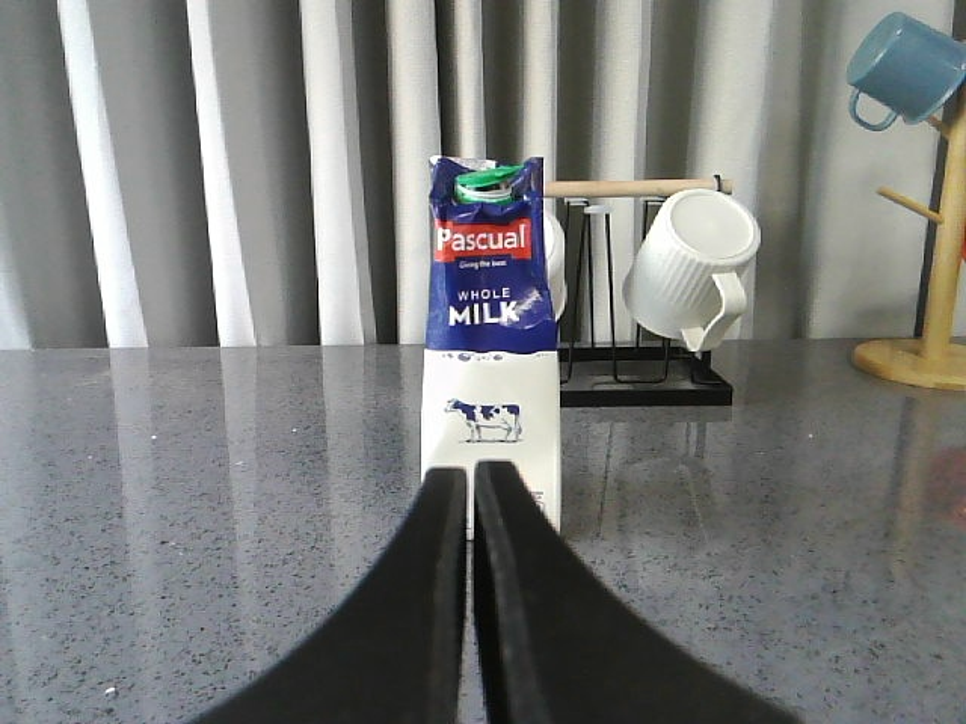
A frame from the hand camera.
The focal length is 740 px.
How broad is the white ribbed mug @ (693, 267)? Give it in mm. My estimate is 83 mm.
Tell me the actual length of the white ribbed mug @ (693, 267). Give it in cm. Probably 11.8 cm.
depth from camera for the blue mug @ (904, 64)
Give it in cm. 60.9 cm from the camera.
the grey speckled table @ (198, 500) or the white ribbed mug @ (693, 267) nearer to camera Pretty sure it's the grey speckled table.
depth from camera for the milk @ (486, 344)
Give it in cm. Its depth is about 36.0 cm.
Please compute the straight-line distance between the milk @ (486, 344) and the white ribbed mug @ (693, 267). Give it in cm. Around 23.6 cm, point to point.
